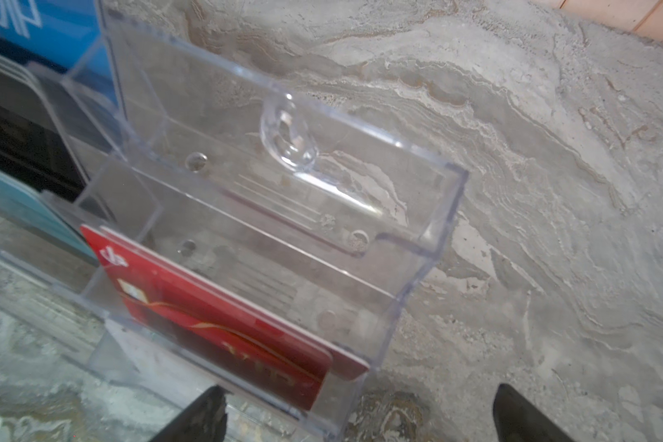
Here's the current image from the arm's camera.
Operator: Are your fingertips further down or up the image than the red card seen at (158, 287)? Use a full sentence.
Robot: In the image, the fingertips appear further down.
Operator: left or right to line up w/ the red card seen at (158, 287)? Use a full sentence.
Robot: Relative to the end effector, the red card seen at (158, 287) falls on the left.
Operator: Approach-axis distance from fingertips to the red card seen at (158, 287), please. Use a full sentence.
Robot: Moving straight along its axis, the tool tip reaches the level of the red card seen at (158, 287) after 1.3 cm.
